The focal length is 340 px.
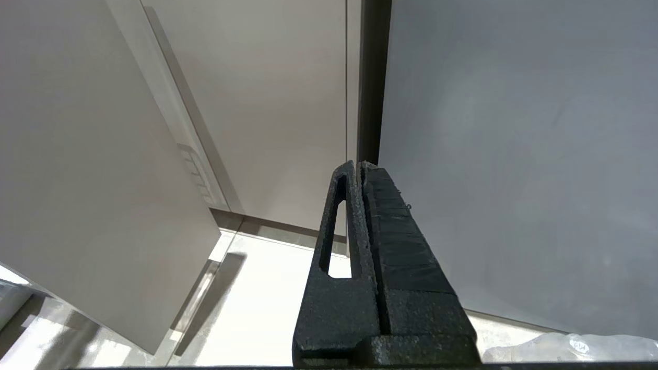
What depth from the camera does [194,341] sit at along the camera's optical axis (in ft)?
2.558

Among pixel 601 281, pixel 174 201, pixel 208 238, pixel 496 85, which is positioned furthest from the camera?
pixel 208 238

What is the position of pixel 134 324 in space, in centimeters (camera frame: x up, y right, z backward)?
(-25.1, -35.0, -59.1)

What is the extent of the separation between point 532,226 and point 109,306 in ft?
2.177

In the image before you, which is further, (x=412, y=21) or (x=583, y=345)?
(x=583, y=345)

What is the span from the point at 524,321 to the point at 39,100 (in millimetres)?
917

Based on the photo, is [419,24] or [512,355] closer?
[419,24]

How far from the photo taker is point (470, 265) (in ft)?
1.996

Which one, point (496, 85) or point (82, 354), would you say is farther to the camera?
point (82, 354)

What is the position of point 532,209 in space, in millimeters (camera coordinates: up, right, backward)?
(-33, 283, -457)

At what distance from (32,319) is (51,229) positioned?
59.8 centimetres

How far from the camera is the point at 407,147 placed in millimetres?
446

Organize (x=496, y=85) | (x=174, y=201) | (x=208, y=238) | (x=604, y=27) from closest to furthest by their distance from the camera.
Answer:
(x=604, y=27) < (x=496, y=85) < (x=174, y=201) < (x=208, y=238)

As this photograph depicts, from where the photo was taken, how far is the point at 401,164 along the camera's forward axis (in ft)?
1.543

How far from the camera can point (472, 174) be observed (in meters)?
0.443

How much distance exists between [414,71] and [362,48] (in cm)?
12.2

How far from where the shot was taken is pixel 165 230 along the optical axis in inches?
24.92

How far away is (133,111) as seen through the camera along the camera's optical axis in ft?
1.670

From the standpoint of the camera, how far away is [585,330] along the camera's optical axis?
66.3 centimetres

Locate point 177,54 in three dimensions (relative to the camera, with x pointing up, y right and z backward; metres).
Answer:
(0.213, -0.247, -0.540)

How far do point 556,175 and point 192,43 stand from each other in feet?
1.792

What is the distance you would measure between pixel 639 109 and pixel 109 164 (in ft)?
2.124

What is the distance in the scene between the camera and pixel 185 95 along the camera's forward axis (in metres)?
0.606
